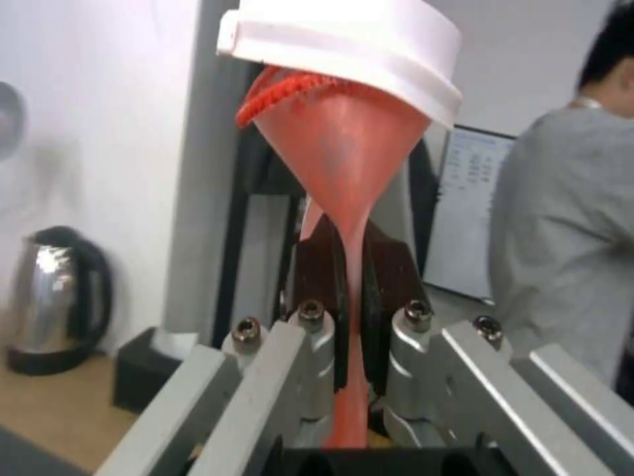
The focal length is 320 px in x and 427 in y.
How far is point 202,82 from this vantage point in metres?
0.75

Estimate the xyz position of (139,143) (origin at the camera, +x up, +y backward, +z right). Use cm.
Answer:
(16.6, -75.9, -42.7)

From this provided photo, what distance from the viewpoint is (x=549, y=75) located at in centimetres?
240.5

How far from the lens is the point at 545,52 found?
2.41 m

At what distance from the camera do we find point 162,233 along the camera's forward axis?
2.499 feet

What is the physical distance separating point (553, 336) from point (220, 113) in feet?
3.04

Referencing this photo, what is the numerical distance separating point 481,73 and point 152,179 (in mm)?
2606

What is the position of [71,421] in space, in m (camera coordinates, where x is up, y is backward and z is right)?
(-0.271, -0.618, -0.480)

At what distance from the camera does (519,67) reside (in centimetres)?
245.7

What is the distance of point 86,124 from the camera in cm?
79.1

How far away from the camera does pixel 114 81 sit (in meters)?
0.76

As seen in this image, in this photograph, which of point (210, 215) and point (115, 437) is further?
point (210, 215)

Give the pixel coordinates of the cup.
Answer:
[343,165]

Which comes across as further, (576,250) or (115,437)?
(576,250)

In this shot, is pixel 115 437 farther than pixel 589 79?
No

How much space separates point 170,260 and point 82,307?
0.21 meters

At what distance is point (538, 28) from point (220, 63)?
2.65m

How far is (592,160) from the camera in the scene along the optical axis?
0.71m
